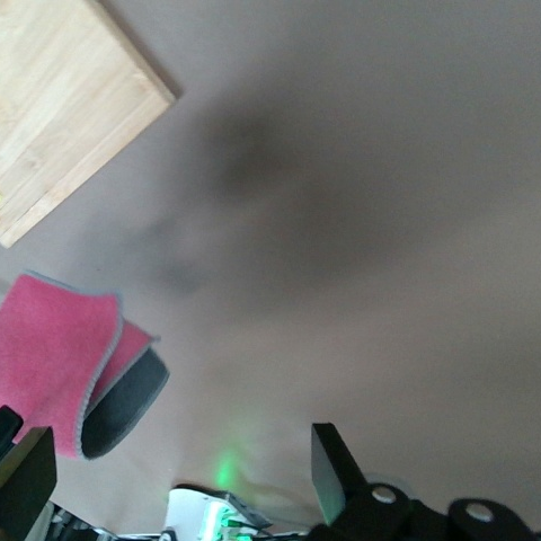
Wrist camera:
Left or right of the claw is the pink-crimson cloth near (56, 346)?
left
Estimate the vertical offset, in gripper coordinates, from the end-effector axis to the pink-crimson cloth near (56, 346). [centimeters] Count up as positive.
-2.0
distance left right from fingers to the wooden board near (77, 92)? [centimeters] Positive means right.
-11.1
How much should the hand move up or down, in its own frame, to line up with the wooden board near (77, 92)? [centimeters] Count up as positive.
19.5
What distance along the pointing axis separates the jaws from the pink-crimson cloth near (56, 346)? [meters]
0.182
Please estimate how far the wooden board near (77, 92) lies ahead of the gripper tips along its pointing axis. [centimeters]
25.8
